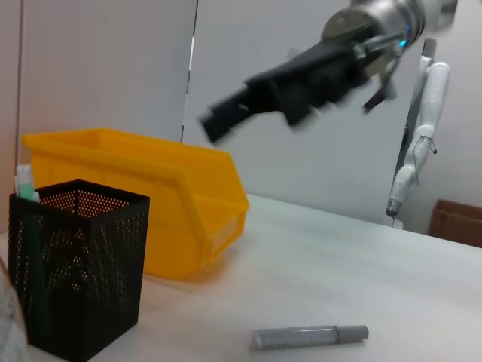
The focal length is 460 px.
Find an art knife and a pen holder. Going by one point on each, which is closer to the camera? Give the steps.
Art knife: at (309, 336), depth ≈ 38.8 cm
Pen holder: at (79, 264), depth ≈ 30.9 cm
Compare the depths: 30.9 < 38.8
Answer: pen holder
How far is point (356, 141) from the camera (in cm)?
80.9
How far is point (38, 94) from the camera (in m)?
0.55
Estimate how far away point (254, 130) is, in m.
0.86
